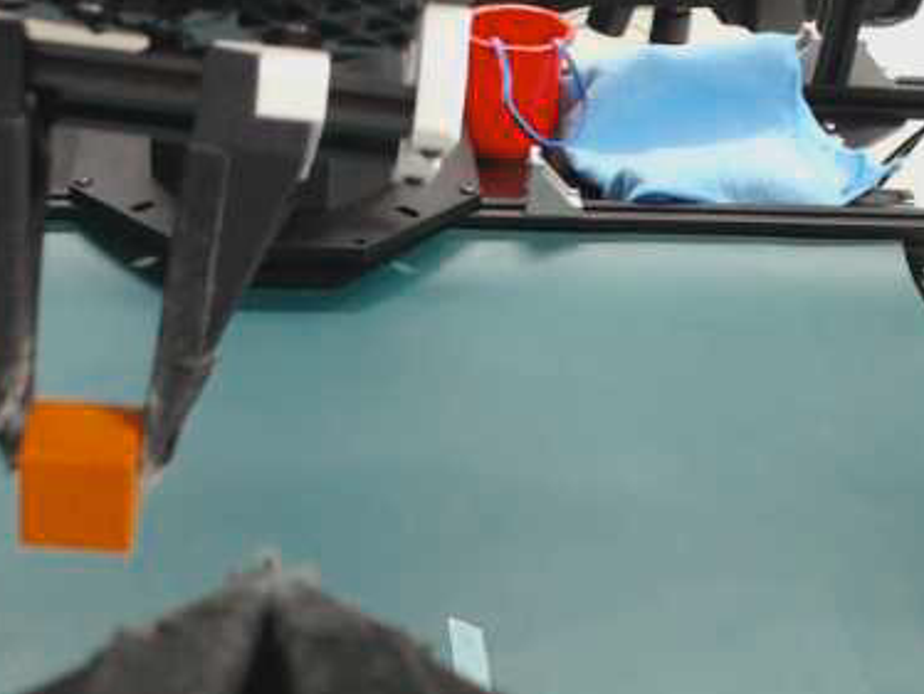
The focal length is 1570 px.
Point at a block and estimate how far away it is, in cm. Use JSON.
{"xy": [80, 475], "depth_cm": 27.7}
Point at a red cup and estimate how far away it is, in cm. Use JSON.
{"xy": [517, 75], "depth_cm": 89.3}
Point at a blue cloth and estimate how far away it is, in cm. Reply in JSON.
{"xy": [702, 117], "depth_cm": 87.7}
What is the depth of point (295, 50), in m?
0.288
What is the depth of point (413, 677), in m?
0.093
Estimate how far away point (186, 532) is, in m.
0.597
